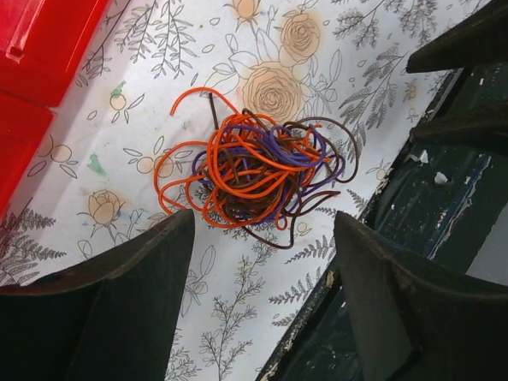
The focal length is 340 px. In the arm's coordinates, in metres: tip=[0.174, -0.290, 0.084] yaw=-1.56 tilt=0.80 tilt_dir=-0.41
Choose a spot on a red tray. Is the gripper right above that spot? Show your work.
Red tray: at (52, 8)
Going straight down, the gripper lands at: (241, 203)
Gap right in the picture ≈ -0.078 m
Gap up in the picture ≈ 0.084 m
Picture right, in the arm's axes = (cos(yaw), sin(yaw)) = (cos(-1.56), sin(-1.56)) = (0.011, -1.000)
Picture up, in the arm's axes = (-sin(yaw), cos(yaw)) = (1.000, 0.011)
Move = gap right · picture right + gap up · picture up = -0.078 · (0.011, -1.000) + 0.084 · (1.000, 0.011) = (0.083, 0.079) m
Goal = tip + move = (0.174, -0.290) + (0.083, 0.079) = (0.257, -0.211) m
Distance to move = √(0.083² + 0.079²) = 0.115 m
Lined up (within 0.02 m)? 0.115 ≥ 0.02, so no
